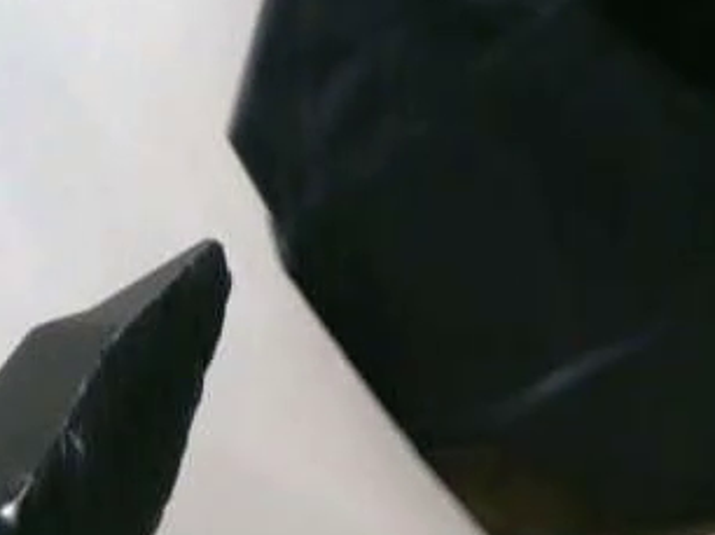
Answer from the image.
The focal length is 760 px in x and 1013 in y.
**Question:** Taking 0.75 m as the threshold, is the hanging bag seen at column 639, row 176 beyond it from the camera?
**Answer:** No.

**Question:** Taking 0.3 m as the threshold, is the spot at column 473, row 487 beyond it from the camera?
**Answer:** Yes.

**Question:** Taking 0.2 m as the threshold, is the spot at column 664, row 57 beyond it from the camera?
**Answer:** Yes.

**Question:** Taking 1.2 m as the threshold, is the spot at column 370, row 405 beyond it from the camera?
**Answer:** No.

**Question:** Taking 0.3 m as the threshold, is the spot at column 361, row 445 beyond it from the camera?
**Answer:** Yes.

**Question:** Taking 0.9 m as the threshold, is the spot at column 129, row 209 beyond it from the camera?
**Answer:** No.

